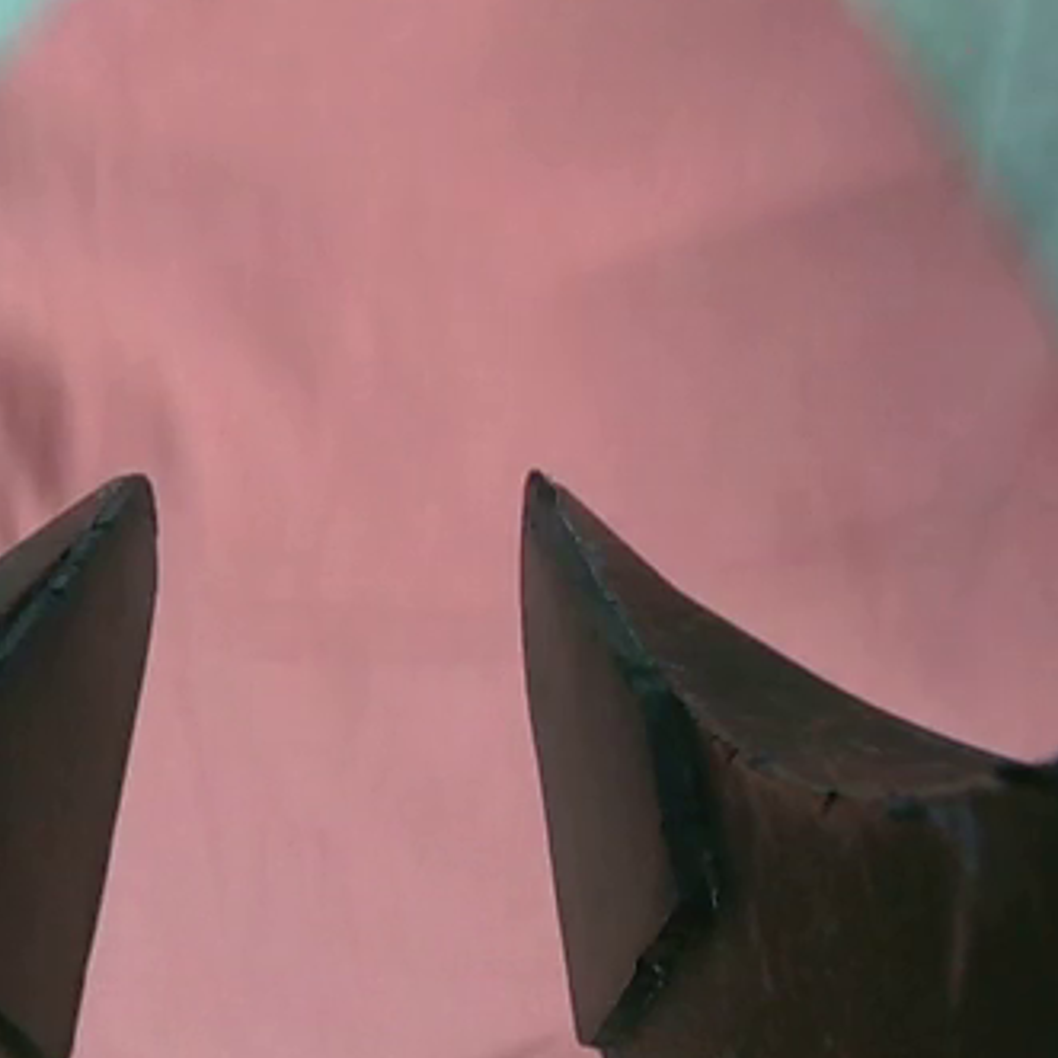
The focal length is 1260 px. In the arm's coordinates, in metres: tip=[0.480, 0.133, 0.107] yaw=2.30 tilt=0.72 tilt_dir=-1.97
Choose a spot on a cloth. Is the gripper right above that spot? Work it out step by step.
Cloth: at (461, 145)
Going straight down, the gripper lands at: (529, 343)
Offset right in the picture ~ -0.013 m
Offset up in the picture ~ 0.036 m
Picture right, in the arm's axes = (cos(yaw), sin(yaw)) = (cos(2.30), sin(2.30)) = (-0.666, 0.746)
Picture up, in the arm's axes = (-sin(yaw), cos(yaw)) = (-0.746, -0.666)
Move = offset right * picture right + offset up * picture up = -0.013 * (-0.666, 0.746) + 0.036 * (-0.746, -0.666) = (-0.018, -0.034) m
New position = tip + move = (0.480, 0.133) + (-0.018, -0.034) = (0.462, 0.099) m
Length of the move = sqrt((-0.018)**2 + (-0.034)**2) = 0.038 m
Lined up (within 0.02 m)? 0.038 >= 0.02, so no
